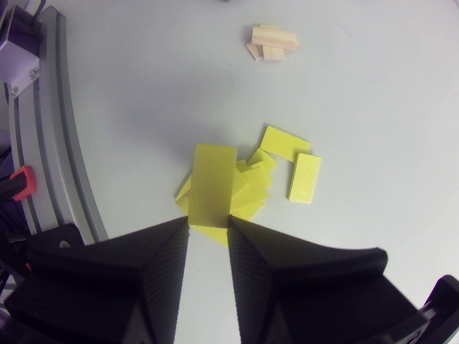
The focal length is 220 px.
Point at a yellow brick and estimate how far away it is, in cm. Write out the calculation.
Location: (212, 184)
Edge pixels: (206, 226), (216, 145)
Apparent span = sqrt((216 - 206)^2 + (226 - 145)^2) = 82 px
True span ≈ 4.8 cm
Distance = focal length * true span / apparent span = 220 * 4.8 / 82 = 12.9 cm
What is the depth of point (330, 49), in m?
0.183
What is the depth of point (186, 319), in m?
0.191
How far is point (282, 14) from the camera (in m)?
0.188
